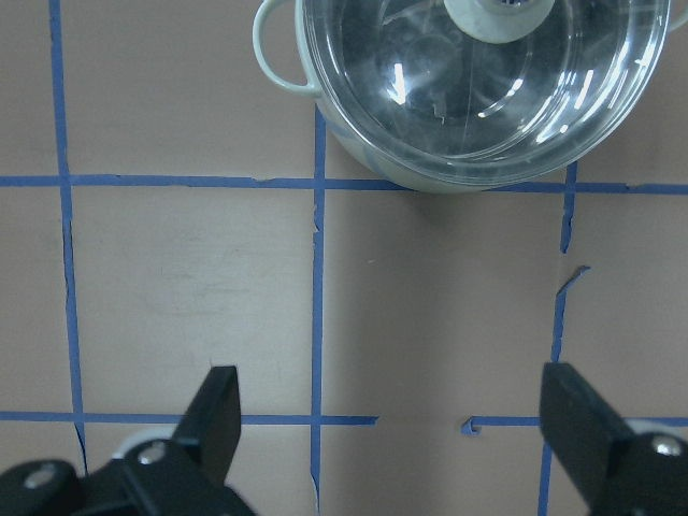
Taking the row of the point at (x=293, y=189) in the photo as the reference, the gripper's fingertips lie below it.
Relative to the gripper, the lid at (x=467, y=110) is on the right.
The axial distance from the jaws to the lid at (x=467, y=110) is 29.9 cm.
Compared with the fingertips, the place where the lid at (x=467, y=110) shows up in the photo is higher.
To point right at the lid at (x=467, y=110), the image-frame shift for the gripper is up.
